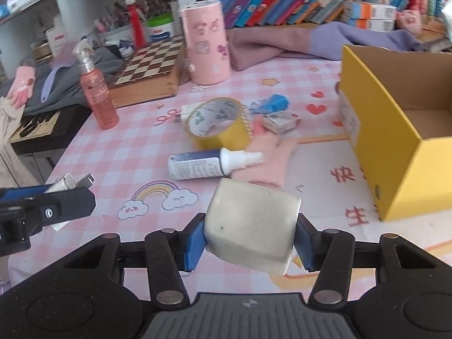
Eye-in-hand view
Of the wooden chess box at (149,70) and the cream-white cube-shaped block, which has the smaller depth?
cream-white cube-shaped block
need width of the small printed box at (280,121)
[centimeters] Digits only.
3
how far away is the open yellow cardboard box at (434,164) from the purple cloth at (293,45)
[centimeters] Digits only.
46
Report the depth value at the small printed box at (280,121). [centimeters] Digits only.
38
